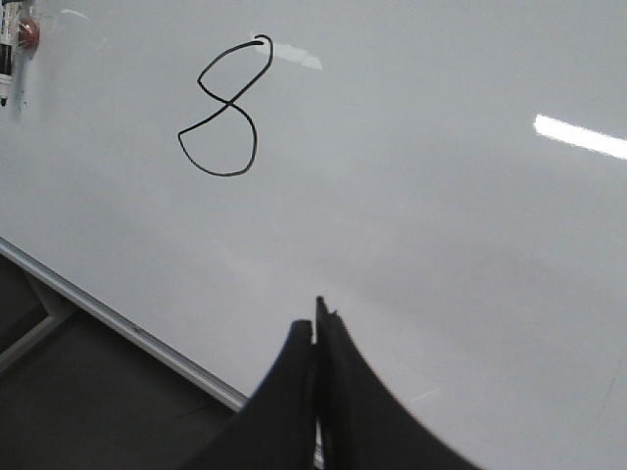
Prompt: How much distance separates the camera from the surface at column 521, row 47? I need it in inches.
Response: 11.7in.

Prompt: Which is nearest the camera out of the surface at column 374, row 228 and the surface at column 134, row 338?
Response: The surface at column 374, row 228.

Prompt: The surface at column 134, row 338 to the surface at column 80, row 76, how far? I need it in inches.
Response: 10.0in.

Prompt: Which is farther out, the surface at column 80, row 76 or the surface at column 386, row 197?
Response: The surface at column 80, row 76.

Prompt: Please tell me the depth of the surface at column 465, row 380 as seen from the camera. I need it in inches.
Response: 13.0in.

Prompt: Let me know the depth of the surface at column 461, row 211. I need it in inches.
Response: 12.6in.

